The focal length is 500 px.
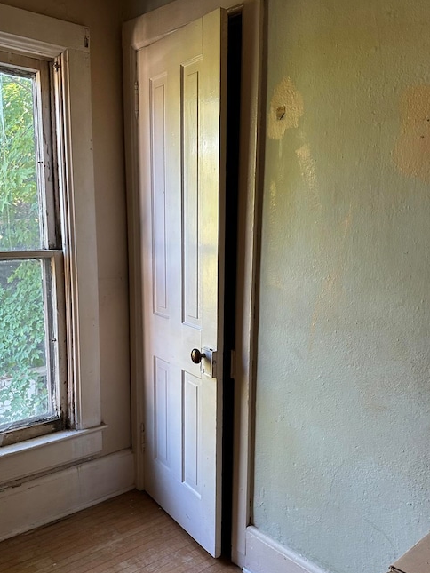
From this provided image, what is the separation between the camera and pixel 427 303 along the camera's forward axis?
4.60 ft

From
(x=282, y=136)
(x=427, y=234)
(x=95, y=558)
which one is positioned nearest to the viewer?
(x=427, y=234)

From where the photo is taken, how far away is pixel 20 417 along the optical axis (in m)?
2.32

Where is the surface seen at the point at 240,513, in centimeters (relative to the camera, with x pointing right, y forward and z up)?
(10, 201, -93)

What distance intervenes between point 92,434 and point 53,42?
1.79 meters

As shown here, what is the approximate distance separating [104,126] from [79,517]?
73.7 inches

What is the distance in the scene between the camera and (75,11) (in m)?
2.27

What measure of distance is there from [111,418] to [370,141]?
5.94 ft

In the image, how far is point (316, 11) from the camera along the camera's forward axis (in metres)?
1.63

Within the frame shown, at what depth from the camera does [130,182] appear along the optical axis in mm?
2456

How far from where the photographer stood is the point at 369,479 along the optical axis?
5.13 ft

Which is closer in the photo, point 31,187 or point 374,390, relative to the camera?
point 374,390

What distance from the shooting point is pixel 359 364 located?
5.18ft

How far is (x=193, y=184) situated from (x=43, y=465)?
4.81ft

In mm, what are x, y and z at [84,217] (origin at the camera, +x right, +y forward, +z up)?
(-602, 2346, 318)

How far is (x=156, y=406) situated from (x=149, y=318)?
0.43 metres

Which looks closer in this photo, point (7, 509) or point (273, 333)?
point (273, 333)

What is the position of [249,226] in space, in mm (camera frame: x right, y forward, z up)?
(126, 1881, 221)

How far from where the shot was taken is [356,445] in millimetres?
1597

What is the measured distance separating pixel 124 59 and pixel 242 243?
1.14 metres

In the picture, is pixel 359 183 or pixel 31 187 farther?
pixel 31 187

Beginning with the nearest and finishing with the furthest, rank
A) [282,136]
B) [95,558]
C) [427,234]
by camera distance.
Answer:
1. [427,234]
2. [282,136]
3. [95,558]

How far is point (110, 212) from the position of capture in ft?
8.06
